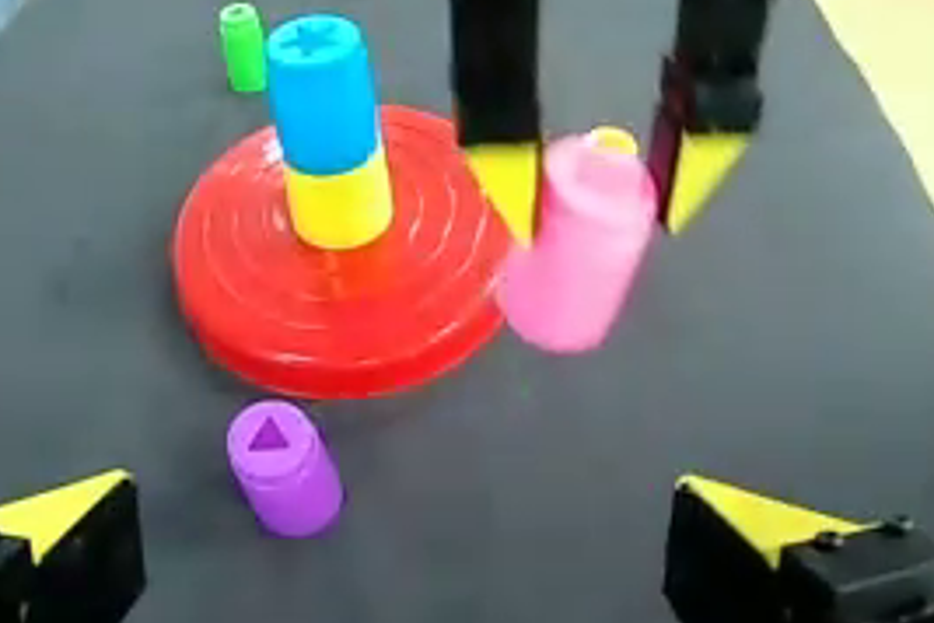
Seen from the camera, of the yellow cylinder at pixel (x=341, y=201) and the pink cylinder at pixel (x=578, y=243) the further one is the yellow cylinder.
At full length, the pink cylinder at pixel (x=578, y=243) measures close to 7.1 centimeters.
From the viewpoint of this photo, the green cylinder at pixel (x=246, y=47) is 44.2 centimeters away.
The direct distance between the yellow cylinder at pixel (x=341, y=201) and the pink cylinder at pixel (x=578, y=243) works out to 14.1 centimeters.
